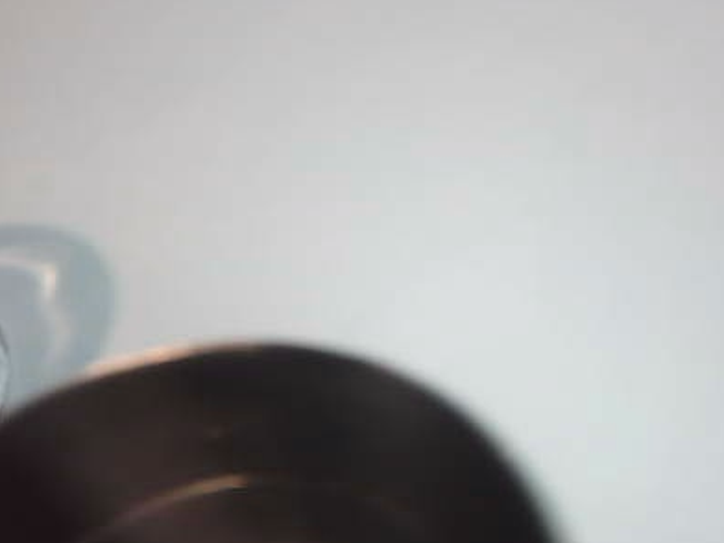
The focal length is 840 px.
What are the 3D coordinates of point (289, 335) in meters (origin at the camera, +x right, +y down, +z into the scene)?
(-0.018, 0.016, 0.215)

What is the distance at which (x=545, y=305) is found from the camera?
20.9 centimetres

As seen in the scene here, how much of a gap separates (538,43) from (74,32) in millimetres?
169

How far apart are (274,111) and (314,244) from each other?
6.3cm

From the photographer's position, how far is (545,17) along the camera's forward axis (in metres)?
0.29

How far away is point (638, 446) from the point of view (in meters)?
0.18

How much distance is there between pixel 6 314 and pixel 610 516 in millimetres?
163

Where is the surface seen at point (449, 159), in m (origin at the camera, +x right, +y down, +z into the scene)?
(0.026, -0.033, 0.251)

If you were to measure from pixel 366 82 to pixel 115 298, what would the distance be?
109 mm

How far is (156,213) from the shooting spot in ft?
0.83

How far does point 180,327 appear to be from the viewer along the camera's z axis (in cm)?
22.2

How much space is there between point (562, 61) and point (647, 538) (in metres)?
0.17

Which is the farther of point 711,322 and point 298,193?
point 298,193

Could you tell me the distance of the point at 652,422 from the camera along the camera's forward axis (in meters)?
0.18

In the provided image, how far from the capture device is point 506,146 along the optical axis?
0.25 metres

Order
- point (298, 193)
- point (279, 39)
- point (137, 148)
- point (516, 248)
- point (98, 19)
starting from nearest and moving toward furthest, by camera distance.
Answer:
1. point (516, 248)
2. point (298, 193)
3. point (137, 148)
4. point (279, 39)
5. point (98, 19)

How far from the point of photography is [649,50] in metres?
0.27

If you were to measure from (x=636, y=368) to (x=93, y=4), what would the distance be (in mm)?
252

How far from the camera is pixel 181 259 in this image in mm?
238

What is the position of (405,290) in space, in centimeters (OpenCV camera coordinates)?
(1.1, 0.5, 21.9)

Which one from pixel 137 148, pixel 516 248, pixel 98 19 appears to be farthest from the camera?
pixel 98 19

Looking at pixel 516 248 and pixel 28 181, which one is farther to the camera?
pixel 28 181

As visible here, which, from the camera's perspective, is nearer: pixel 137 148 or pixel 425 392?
pixel 425 392
